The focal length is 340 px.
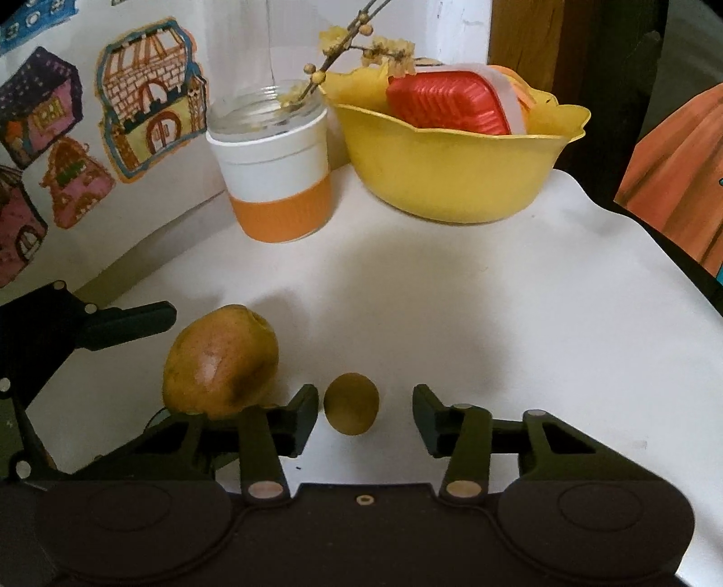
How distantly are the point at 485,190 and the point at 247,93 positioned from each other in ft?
0.605

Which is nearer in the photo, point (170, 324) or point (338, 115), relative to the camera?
point (170, 324)

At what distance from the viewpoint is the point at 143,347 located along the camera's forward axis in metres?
0.196

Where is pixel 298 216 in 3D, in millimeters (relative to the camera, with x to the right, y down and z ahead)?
(-48, -69, 234)

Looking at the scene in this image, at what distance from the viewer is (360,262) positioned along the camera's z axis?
0.239m

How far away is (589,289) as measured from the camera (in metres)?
0.218

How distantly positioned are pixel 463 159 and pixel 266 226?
144 millimetres

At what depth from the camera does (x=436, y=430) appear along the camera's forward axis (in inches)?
3.76

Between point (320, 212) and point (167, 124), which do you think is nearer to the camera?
point (167, 124)

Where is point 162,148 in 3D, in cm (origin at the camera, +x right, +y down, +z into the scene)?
(-14.2, -11.4, 18.5)

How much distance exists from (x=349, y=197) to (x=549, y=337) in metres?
0.201

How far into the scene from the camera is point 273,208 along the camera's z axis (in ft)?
0.728

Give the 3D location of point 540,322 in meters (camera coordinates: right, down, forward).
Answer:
(0.116, 0.007, 0.202)

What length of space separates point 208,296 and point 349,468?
0.152m

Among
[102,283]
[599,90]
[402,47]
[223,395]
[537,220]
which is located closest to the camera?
[223,395]

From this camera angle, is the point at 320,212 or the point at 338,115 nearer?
the point at 338,115

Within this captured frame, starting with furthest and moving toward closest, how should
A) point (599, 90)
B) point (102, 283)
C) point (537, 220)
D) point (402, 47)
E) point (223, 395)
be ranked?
1. point (599, 90)
2. point (537, 220)
3. point (102, 283)
4. point (402, 47)
5. point (223, 395)

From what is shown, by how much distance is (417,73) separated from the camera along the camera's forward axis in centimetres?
21.0

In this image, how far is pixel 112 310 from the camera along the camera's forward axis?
0.447 ft

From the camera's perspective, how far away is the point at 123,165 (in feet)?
0.553

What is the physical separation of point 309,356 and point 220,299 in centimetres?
8.1

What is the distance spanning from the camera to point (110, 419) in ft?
0.531

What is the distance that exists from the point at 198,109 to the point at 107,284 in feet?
0.497
